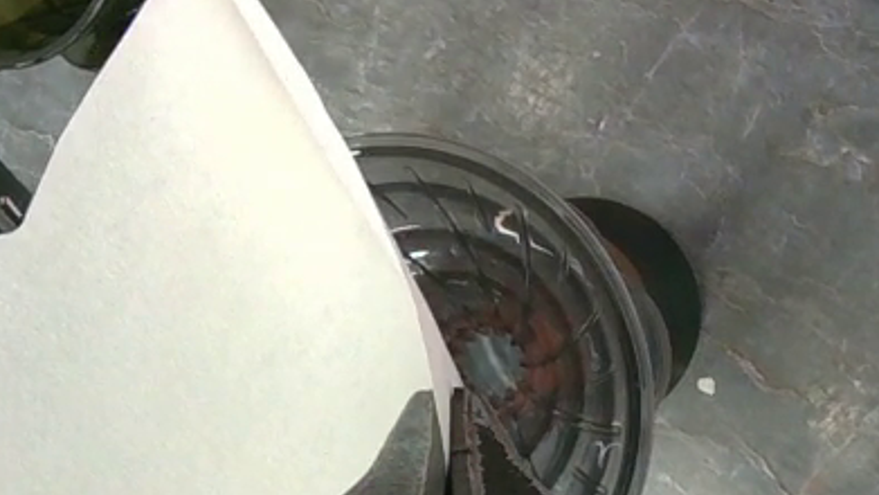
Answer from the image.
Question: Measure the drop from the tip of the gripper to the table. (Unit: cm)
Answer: 24.4 cm

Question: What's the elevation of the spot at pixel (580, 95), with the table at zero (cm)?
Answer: 0.0 cm

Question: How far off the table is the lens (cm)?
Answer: 38.4 cm

